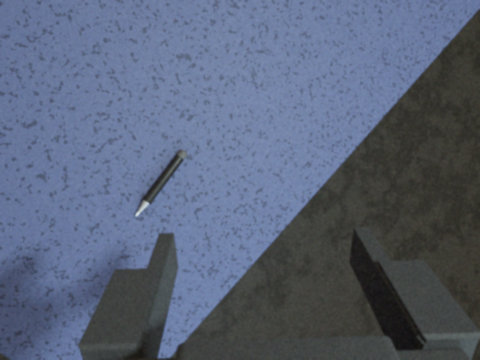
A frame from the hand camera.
**Question:** Along the approach direction, how far is the pen seen at (x=162, y=180) past the fingertips? [centimetres] Use a full sentence.
**Answer:** The approach depth from the fingertips to the pen seen at (x=162, y=180) is about 22 centimeters.

**Question:** Is the surface at (x=173, y=90) less than 60 centimeters away from the gripper tips or not? Yes or no?
**Answer:** yes

**Question:** Which way should the end effector shift to line up with the pen seen at (x=162, y=180), left or right? Use a full sentence.
**Answer:** Relative to my fingers, the pen seen at (x=162, y=180) is on my left.

